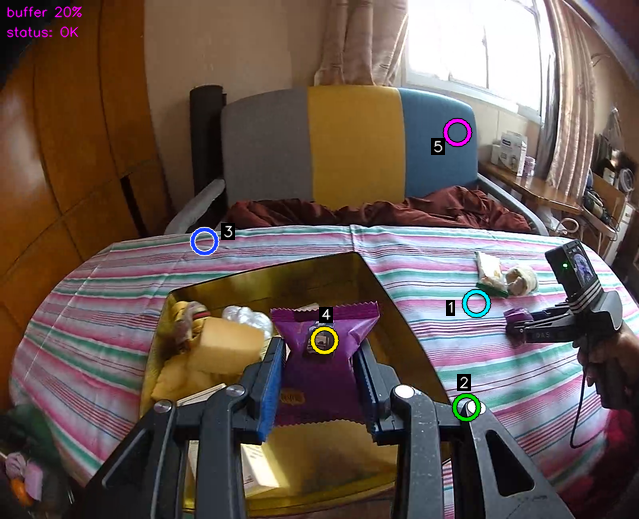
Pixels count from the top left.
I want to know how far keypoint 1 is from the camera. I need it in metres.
~0.312 m.

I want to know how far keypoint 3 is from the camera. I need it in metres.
~0.491 m.

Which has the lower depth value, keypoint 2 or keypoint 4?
Keypoint 2.

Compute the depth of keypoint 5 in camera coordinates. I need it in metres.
~0.783 m.

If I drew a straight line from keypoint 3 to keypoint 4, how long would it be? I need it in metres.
~0.474 m.

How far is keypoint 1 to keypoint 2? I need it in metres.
~0.316 m.

